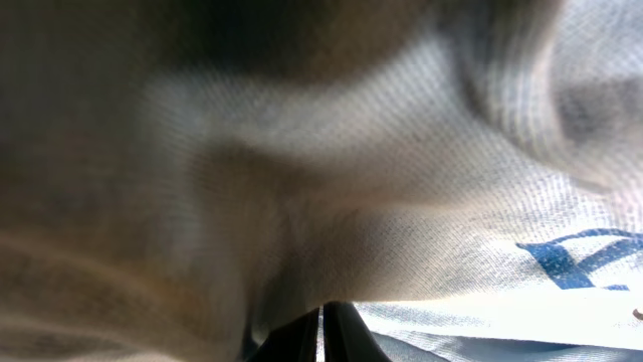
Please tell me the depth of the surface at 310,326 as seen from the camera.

7.1 centimeters

